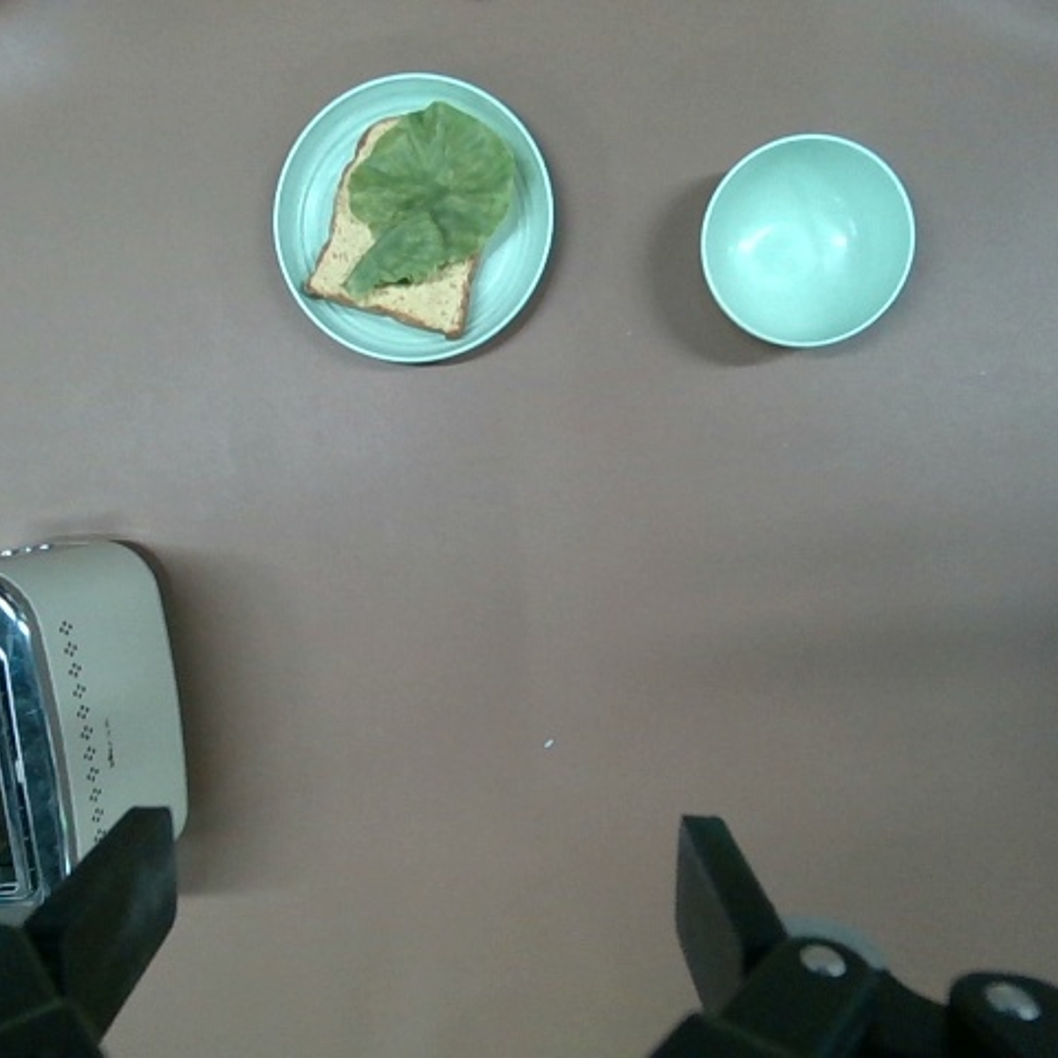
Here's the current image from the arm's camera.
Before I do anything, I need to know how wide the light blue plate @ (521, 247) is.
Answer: 197 millimetres
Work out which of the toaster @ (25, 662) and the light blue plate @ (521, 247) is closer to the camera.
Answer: the toaster
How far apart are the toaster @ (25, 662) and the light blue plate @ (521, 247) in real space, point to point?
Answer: 417 millimetres
